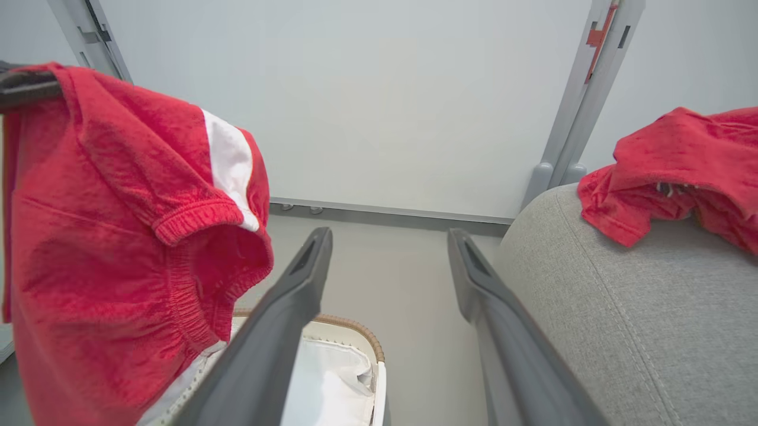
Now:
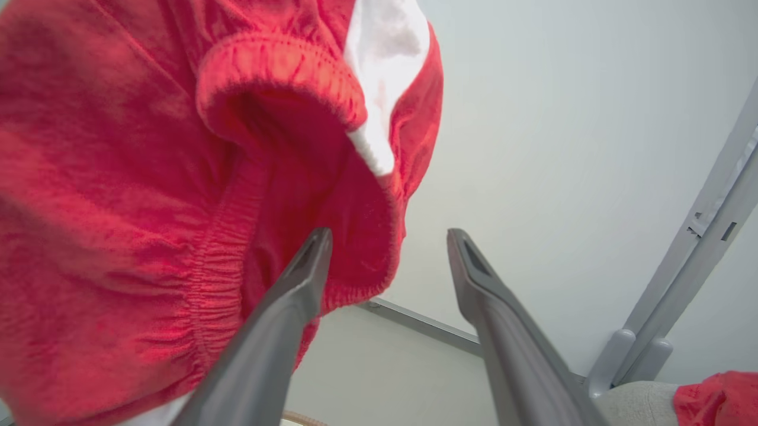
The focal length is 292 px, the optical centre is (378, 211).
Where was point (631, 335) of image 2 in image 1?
[549, 167]
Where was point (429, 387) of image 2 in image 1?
[381, 263]
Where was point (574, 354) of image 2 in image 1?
[502, 202]
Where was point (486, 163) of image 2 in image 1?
[383, 15]
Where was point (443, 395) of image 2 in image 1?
[395, 266]
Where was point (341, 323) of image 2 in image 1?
[288, 234]
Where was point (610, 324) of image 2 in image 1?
[530, 162]
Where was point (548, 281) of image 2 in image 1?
[469, 135]
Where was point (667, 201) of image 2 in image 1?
[565, 18]
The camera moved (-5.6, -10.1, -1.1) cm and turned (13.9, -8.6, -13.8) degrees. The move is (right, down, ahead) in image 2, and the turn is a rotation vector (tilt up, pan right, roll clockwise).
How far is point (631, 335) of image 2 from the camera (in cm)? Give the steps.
Match in image 1: (549, 167)
Lens distortion: too large to triangulate
Depth ≈ 55.8 cm
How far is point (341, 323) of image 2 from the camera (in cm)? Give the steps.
Match in image 1: (288, 234)
Lens distortion: small
With the camera's turn undone = (288, 234) rotated by (-13.9, 8.6, 13.8) degrees = (320, 288)
Shift in y = 288 - 323 = -35 px
Pixels from centre = 288 - 211 = 77 px
Depth = (focal length × move down - pixels from centre × move ahead) / shift = (292 × (-10.1) - 77 × (-1.1)) / (-35) = (-2949.2 - (-84.7)) / (-35) = -2864.5 / (-35) = 81.8 cm
